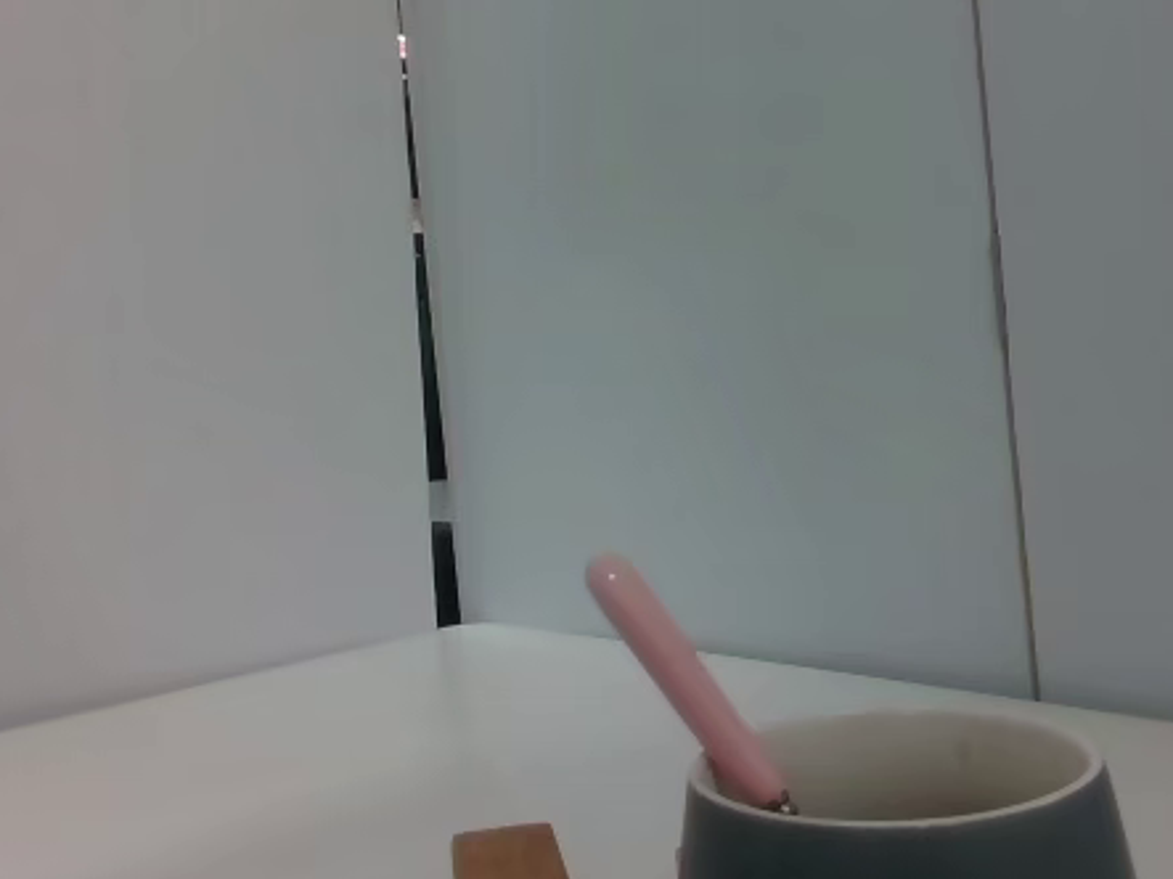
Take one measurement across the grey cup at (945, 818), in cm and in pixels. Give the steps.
Actual span ≈ 7.6 cm
Edge pixels: (684, 818), (1118, 818)
Span in pixels = 1118 − 684 = 434 px
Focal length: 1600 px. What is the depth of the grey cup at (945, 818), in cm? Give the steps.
Distance = focal length × actual span ÷ span in pixels = 1600 × 7.6 ÷ 434 = 28.0 cm
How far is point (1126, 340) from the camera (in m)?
0.640
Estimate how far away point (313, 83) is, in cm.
91.3
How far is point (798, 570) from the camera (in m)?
0.778
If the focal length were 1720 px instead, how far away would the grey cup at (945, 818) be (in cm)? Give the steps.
Distance = focal length × actual span ÷ span in pixels = 1720 × 7.6 ÷ 434 = 30.1 cm
